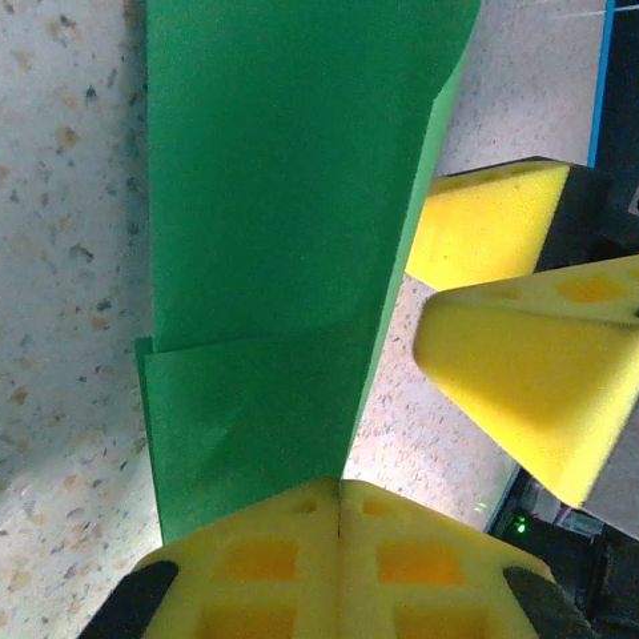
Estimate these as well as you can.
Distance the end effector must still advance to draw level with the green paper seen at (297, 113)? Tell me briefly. 0.040 m.
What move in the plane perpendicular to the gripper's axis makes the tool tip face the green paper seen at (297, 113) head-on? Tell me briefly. 0.009 m to the left and 0.063 m up.
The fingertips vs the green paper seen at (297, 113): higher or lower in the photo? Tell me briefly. The fingertips are lower in the photo.
